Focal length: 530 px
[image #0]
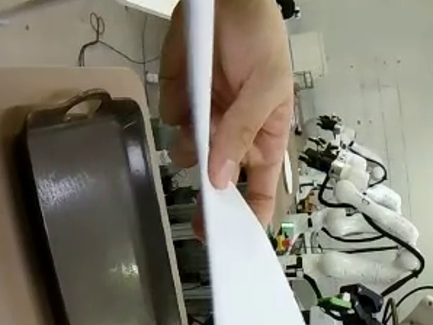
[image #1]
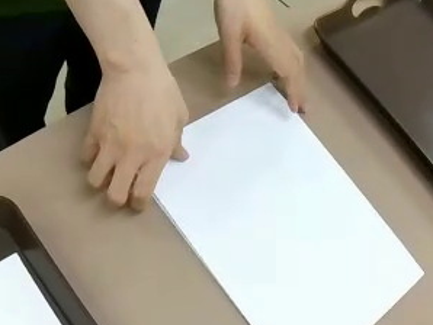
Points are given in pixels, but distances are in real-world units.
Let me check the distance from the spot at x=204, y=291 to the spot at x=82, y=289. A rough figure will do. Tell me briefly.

Somewhere around 12 centimetres.

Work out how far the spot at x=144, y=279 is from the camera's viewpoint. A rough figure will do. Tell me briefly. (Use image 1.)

Approximately 50 centimetres.

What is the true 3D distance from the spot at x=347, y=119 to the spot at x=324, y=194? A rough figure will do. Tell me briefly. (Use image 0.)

Somewhere around 252 centimetres.

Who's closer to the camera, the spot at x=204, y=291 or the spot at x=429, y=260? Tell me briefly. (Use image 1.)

The spot at x=204, y=291 is closer.

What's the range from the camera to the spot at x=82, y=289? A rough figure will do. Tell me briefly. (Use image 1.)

48 centimetres or so.

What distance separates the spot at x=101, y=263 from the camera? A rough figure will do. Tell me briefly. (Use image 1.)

Roughly 50 centimetres from the viewpoint.

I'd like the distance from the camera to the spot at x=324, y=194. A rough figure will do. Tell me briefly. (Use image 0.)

Somewhere near 230 centimetres.

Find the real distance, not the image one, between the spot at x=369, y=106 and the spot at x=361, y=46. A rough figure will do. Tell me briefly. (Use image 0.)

~54 centimetres

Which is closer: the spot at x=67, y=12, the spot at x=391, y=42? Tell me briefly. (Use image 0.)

The spot at x=67, y=12 sits closer.

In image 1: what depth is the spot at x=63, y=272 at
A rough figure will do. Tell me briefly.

Looks like 48 centimetres.

